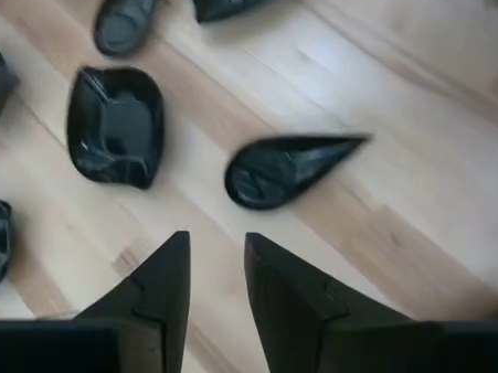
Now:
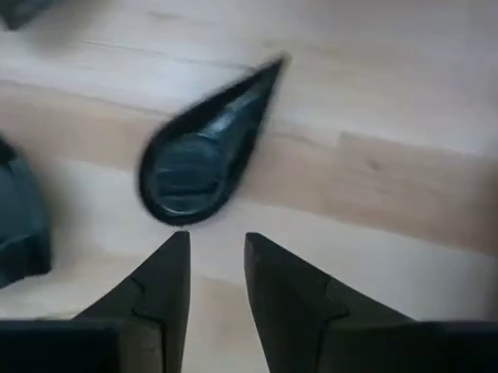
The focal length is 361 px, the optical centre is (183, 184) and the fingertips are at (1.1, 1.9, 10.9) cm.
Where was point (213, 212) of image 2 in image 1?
[268, 209]
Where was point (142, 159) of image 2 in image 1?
[239, 151]
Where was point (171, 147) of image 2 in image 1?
[262, 152]
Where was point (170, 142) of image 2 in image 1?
[263, 149]
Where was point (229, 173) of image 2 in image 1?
[291, 189]
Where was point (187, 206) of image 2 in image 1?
[252, 196]
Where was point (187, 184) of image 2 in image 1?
[259, 181]
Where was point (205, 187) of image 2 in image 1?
[270, 189]
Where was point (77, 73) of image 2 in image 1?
[226, 68]
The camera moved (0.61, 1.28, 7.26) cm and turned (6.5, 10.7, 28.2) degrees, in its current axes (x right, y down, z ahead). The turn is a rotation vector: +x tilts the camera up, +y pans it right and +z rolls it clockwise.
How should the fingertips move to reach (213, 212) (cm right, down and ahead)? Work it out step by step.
Same point in image 1: (268, 209)
Lens distortion: small
Corrected for the turn = (268, 209) rotated by (-6.5, -10.7, -28.2) degrees = (213, 221)
Shift in y = 221 - 212 = 9 px, too small to triangulate
Depth: about 17.4 cm
Right of the camera = (x - centre x) * depth / focal length = (213 - 183) * 17.4 / 361 = 1.4 cm
Down from the camera = (y - centre y) * depth / focal length = (212 - 184) * 17.4 / 361 = 1.3 cm
Offset = (right, down, depth) - fingertips = (1.4, 1.3, 17.4) - (1.1, 1.9, 10.9) = (0.3, -0.6, 6.5) cm
If I closed now, would that point be between the fingertips? no
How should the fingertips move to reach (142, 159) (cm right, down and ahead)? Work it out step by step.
Same point in image 1: (239, 151)
Lens distortion: small
Corrected for the turn = (239, 151) rotated by (-6.5, -10.7, -28.2) degrees = (162, 185)
Shift in y = 185 - 159 = 26 px
Pixels from centre = 185 - 184 = 1 px
Depth = (focal length * move down - pixels from centre * move ahead) / shift = (361 * 1.28 - 1 * 7.26) / 26 = (462.08 - 7.26) / 26 = 454.82 / 26 = 17.5 cm
Right of the camera = (x - centre x) * depth / focal length = (142 - 183) * 17.5 / 361 = -2.0 cm
Down from the camera = (y - centre y) * depth / focal length = (159 - 184) * 17.5 / 361 = -1.2 cm
Offset = (right, down, depth) - fingertips = (-2.0, -1.2, 17.5) - (1.1, 1.9, 10.9) = (-3.1, -3.1, 6.6) cm
If I closed now, would that point be between the fingertips? no
